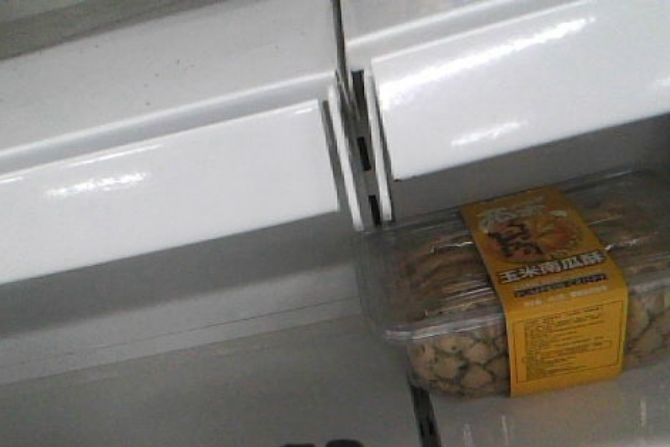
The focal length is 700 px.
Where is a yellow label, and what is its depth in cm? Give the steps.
Location: (559, 284)
Edge pixels: (501, 301), (619, 269)
Apparent size = √((619 - 501)² + (301 - 269)²) = 122 px
Actual size ≈ 7.2 cm
Distance = focal length × actual size / apparent size = 700 × 7.2 / 122 = 41.3 cm
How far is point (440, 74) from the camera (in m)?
0.16
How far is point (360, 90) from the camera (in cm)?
17.3
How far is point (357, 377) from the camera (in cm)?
55.5
